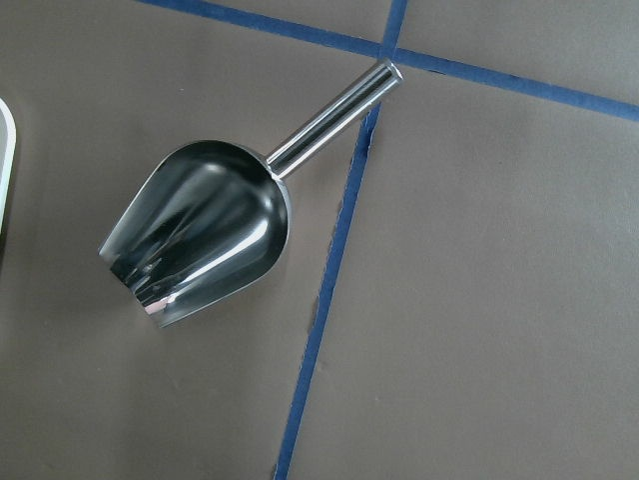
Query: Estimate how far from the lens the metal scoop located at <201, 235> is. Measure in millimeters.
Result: 304 mm
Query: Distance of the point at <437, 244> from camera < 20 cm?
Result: no
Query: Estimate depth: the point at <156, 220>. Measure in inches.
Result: 12.0 in
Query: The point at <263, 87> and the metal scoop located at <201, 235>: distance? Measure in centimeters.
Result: 11.1 cm
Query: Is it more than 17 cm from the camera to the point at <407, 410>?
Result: yes
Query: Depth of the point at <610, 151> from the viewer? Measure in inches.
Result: 12.5 in
